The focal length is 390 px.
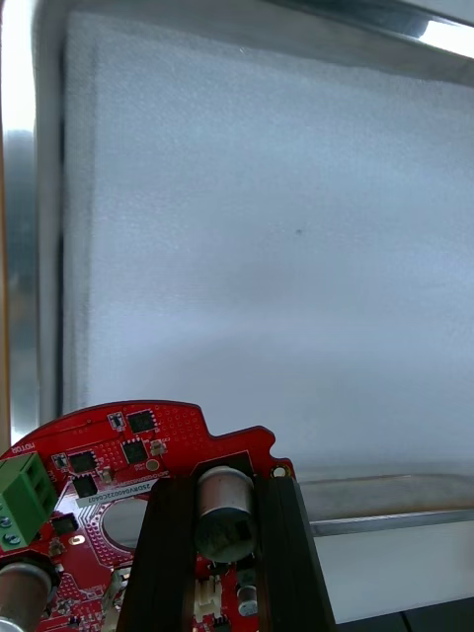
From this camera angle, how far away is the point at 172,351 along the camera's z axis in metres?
0.20

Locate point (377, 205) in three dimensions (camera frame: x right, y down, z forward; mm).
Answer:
(75, -51, 194)

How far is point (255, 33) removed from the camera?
0.15 metres

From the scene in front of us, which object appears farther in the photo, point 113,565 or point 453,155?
point 453,155

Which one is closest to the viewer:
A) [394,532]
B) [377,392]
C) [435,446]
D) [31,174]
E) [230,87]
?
[31,174]

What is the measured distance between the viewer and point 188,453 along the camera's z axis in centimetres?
10.6

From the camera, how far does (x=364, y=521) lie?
8.87 inches

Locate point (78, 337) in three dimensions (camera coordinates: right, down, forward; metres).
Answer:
(-0.070, 0.015, 0.183)

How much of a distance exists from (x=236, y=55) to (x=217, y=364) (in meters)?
0.14

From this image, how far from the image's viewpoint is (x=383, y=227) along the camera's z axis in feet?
0.65

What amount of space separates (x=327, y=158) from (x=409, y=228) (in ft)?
0.20

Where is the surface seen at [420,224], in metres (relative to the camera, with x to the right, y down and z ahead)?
(0.101, -0.043, 0.202)

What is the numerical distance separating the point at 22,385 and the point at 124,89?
5.02 inches

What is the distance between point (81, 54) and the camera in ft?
0.48

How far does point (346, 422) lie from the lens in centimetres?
23.4

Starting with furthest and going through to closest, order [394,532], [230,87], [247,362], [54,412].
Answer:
[394,532], [247,362], [54,412], [230,87]

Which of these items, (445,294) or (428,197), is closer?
(428,197)

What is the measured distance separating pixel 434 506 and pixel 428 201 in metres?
0.19

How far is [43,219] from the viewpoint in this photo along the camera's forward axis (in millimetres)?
143

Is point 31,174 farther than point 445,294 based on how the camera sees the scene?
No

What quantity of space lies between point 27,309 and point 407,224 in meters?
0.18

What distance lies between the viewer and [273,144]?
0.571 feet

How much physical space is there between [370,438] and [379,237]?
0.13 metres
